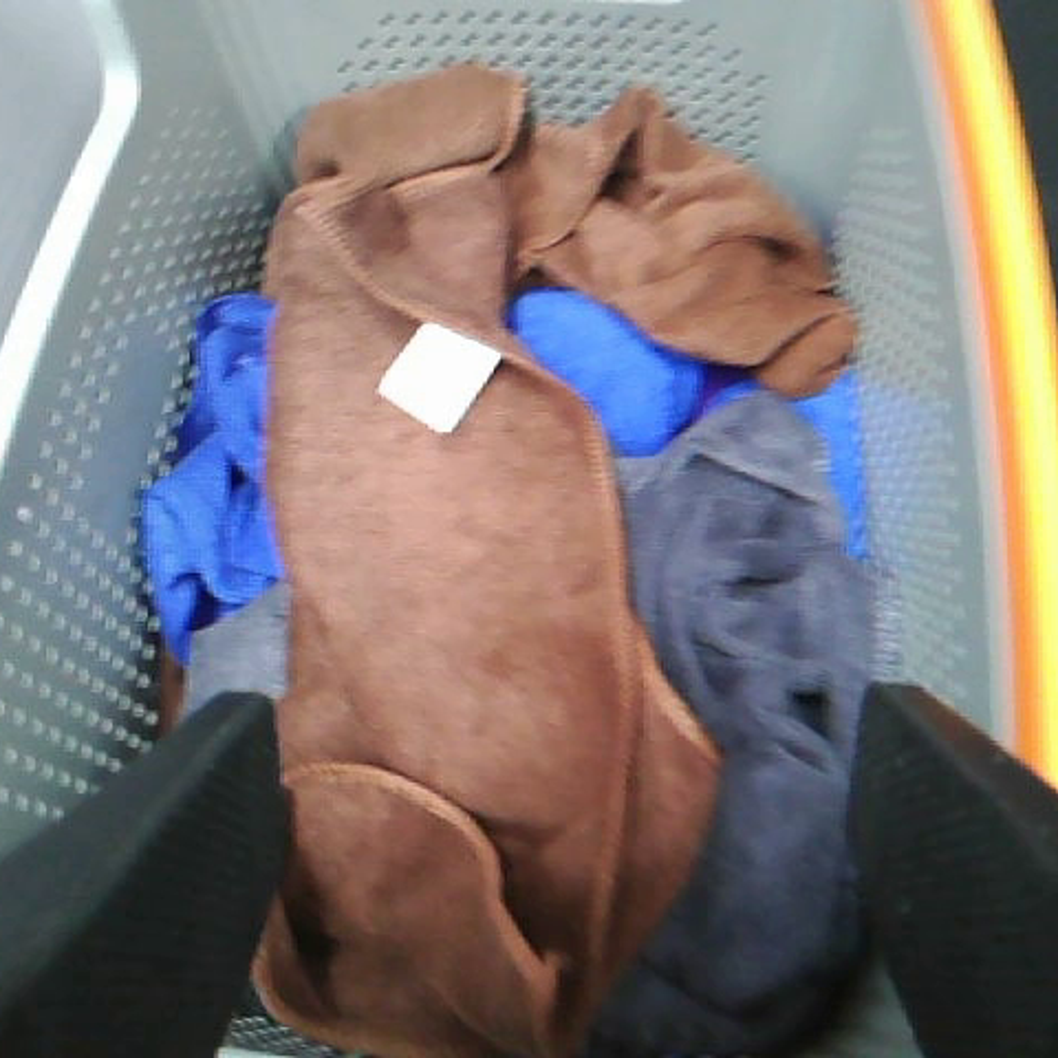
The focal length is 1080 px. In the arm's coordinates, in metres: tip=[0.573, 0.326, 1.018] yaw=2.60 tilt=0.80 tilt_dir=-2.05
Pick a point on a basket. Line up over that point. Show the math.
Basket: pixel (62, 554)
Spot straight below the gripper: (585, 895)
Error right in the image: about -0.154 m
Error up in the image: about 0.094 m
Image right, in the arm's axes = (cos(yaw), sin(yaw)) = (cos(2.60), sin(2.60)) = (-0.857, 0.516)
Image up, in the arm's axes = (-sin(yaw), cos(yaw)) = (-0.516, -0.857)
Move = error right * image right + error up * image up = -0.154 * (-0.857, 0.516) + 0.094 * (-0.516, -0.857) = (0.083, -0.160) m
Goal = tip + move = (0.573, 0.326) + (0.083, -0.160) = (0.656, 0.166) m
Length of the move = sqrt(0.083^2 + (-0.160)^2) = 0.180 m
Already lined up (within 0.02 m)? 0.180 >= 0.02, so no
